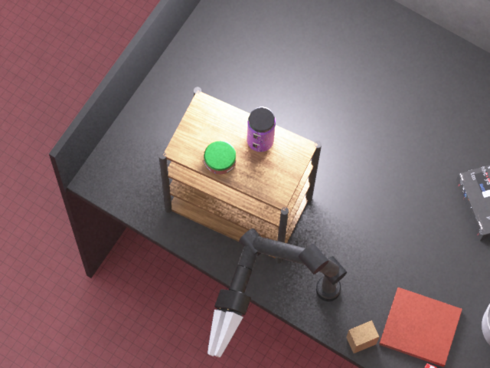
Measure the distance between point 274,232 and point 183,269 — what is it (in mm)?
1100

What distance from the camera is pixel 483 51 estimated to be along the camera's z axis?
14.127ft

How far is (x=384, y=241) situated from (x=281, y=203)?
531 millimetres

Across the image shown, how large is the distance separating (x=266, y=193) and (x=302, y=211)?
437mm

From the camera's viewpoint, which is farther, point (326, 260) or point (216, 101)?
point (216, 101)

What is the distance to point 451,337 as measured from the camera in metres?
3.968

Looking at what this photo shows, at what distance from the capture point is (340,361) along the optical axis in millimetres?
4870

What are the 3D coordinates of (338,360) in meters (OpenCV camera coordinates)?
(0.323, 0.608, 4.871)

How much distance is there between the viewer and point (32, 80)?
205.71 inches

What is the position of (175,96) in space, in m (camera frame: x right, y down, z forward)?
(-0.208, -0.261, 4.238)

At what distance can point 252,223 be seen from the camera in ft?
12.929

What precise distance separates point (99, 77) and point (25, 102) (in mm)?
288

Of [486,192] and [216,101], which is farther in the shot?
[486,192]

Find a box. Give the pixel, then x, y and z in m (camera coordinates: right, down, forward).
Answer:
(362, 336), at (0.324, 0.421, 3.900)

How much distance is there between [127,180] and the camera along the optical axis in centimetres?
414.2

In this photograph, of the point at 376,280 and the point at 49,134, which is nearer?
the point at 376,280

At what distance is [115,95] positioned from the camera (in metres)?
4.082

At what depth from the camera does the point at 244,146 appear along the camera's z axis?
12.227 ft
